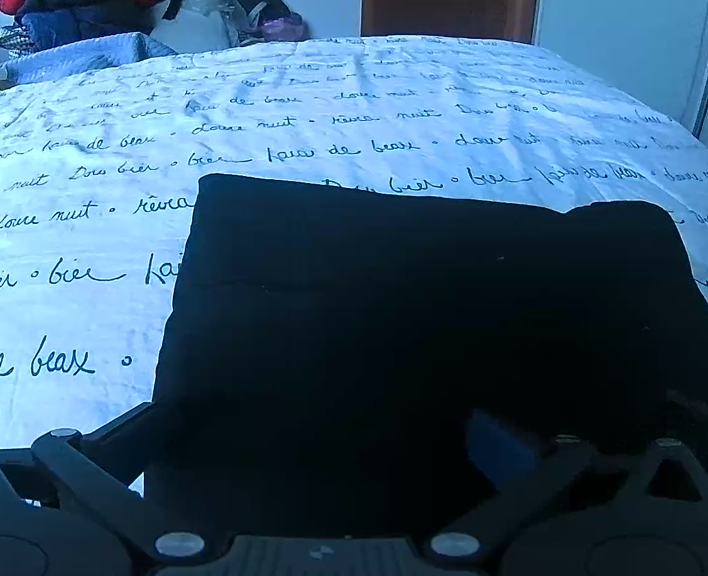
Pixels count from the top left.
Could you estimate how far the spot at pixel column 361, row 39 is from the camera (centimeters)? Number only.
65.8

Could you estimate how far the spot at pixel column 77, row 227 is from the camera (centimeters)? Number only.
26.8

Could you estimate how far the spot at pixel column 65, row 72 is from the camera (centimeters)? Number only.
80.9

Could you estimate how far the spot at pixel column 67, row 96 is from the camera (centimeters)? Number only.
51.2

Could you estimate how far the spot at pixel column 300, row 120 is from the camera (centimeters)? Number only.
40.2

Could you estimate how far the spot at pixel column 136, row 72 is from the camera (centimeters)? Number only.
57.0

